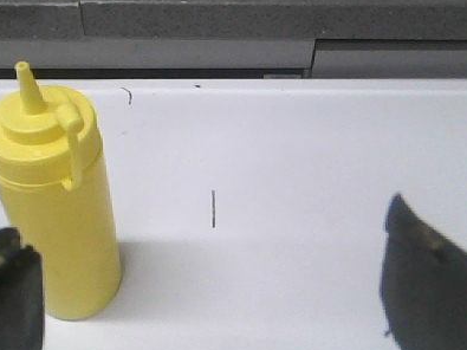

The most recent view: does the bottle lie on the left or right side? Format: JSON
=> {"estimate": "left"}
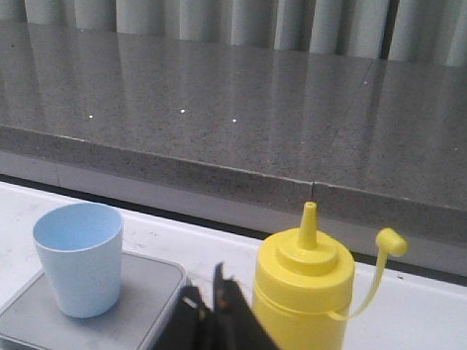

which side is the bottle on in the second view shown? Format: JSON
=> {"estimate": "right"}
